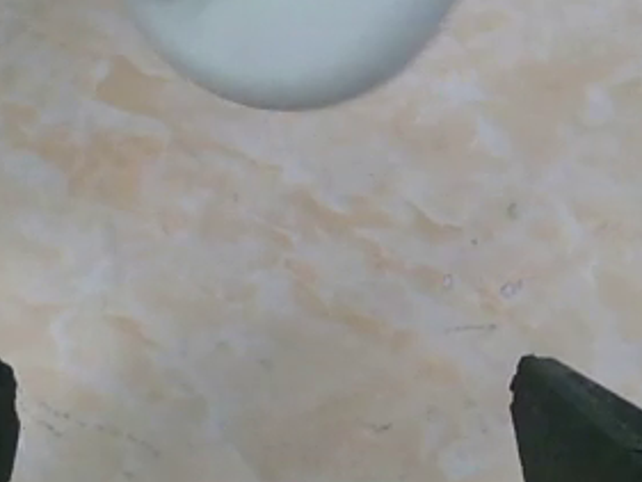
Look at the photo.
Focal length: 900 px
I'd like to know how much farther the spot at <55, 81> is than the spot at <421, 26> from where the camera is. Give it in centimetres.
28.9 centimeters
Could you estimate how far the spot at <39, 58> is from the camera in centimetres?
40.7 centimeters
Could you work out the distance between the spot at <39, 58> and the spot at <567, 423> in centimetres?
34.4 centimeters
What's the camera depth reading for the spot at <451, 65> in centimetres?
42.1 centimeters
